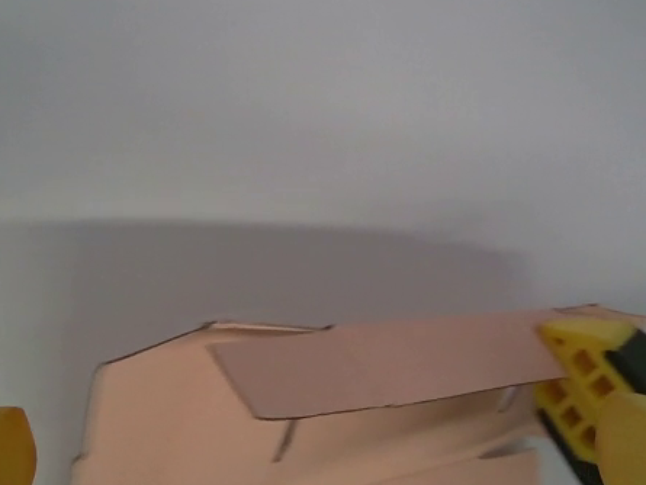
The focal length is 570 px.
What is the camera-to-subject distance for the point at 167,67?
10.80 inches

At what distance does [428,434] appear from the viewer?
0.31 m

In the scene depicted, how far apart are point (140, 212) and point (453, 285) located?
0.20m

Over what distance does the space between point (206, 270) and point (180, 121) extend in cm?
7.4

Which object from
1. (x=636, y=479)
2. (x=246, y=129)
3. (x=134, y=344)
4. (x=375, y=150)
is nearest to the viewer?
(x=636, y=479)

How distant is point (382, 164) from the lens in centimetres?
34.8

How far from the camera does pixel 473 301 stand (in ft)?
1.23

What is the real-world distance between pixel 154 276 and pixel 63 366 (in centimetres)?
5.3

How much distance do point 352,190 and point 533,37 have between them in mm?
262

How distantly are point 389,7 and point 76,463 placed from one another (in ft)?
1.07

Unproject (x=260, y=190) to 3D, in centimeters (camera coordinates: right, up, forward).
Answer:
(-3.2, 2.7, 29.3)

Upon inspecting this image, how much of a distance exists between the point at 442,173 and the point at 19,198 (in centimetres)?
25.6

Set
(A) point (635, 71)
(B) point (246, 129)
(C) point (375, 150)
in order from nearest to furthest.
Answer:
(B) point (246, 129) < (C) point (375, 150) < (A) point (635, 71)

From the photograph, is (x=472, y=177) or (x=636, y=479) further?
(x=472, y=177)

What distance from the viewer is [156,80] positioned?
10.60 inches

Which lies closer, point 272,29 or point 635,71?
point 272,29

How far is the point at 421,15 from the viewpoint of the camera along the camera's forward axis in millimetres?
399

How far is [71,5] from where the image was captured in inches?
9.90

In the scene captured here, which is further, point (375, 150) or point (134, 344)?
point (375, 150)

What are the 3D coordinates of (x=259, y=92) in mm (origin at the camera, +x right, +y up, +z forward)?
(-35, 81, 304)

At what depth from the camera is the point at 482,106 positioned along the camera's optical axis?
419 millimetres

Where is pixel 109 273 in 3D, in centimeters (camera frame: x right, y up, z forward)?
(-9.2, -1.3, 24.0)

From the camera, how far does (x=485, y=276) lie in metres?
0.38
